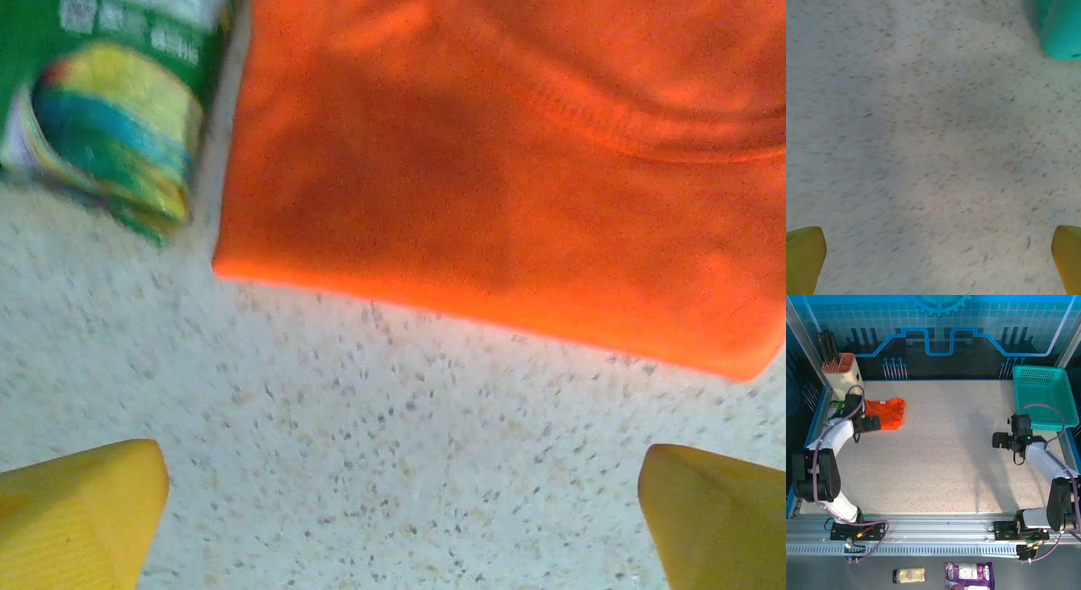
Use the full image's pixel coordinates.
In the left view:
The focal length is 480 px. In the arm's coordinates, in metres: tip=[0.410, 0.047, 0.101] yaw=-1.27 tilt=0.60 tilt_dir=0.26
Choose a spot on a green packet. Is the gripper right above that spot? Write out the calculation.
Green packet: at (112, 111)
Where the gripper would land: (394, 412)
Error right in the picture: about -0.105 m
Error up in the picture: about 0.110 m
Picture right, in the arm's axes = (cos(yaw), sin(yaw)) = (cos(-1.27), sin(-1.27)) = (0.296, -0.955)
Picture up, in the arm's axes = (-sin(yaw), cos(yaw)) = (0.955, 0.296)
Move = error right * picture right + error up * picture up = -0.105 * (0.296, -0.955) + 0.110 * (0.955, 0.296) = (0.074, 0.133) m
Target = tip + move = (0.410, 0.047) + (0.074, 0.133) = (0.484, 0.180) m
Length of the move = sqrt(0.074^2 + 0.133^2) = 0.152 m
Lined up (within 0.02 m)? 0.152 >= 0.02, so no
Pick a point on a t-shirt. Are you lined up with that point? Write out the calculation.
T-shirt: at (491, 185)
Where the gripper would land: (394, 412)
Error right in the picture: about 0.032 m
Error up in the picture: about 0.078 m
Picture right, in the arm's axes = (cos(yaw), sin(yaw)) = (cos(-1.27), sin(-1.27)) = (0.296, -0.955)
Picture up, in the arm's axes = (-sin(yaw), cos(yaw)) = (0.955, 0.296)
Move = error right * picture right + error up * picture up = 0.032 * (0.296, -0.955) + 0.078 * (0.955, 0.296) = (0.084, -0.007) m
Target = tip + move = (0.410, 0.047) + (0.084, -0.007) = (0.494, 0.040) m
Length of the move = sqrt(0.084^2 + (-0.007)^2) = 0.084 m
Lined up (within 0.02 m)? 0.084 >= 0.02, so no
